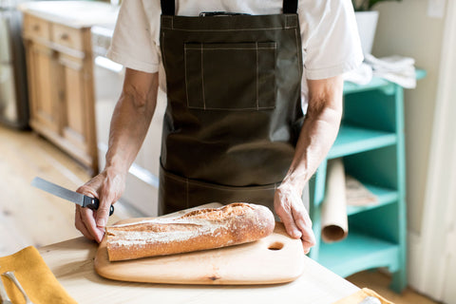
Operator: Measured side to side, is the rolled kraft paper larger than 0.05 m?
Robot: Yes
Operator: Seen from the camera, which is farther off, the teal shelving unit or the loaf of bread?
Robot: Looking at the teal shelving unit and the loaf of bread, the one further back is the teal shelving unit.
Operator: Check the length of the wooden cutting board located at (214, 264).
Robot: The estimated length of the wooden cutting board located at (214, 264) is 0.42 m.
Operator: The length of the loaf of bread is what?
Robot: The span of the loaf of bread along its longest direction is 0.35 m.
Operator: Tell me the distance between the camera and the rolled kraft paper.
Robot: As far as I can tell, the rolled kraft paper is 2.63 m from the camera.
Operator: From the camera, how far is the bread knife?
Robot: In this image, the depth of the bread knife is roughly 1.69 m.
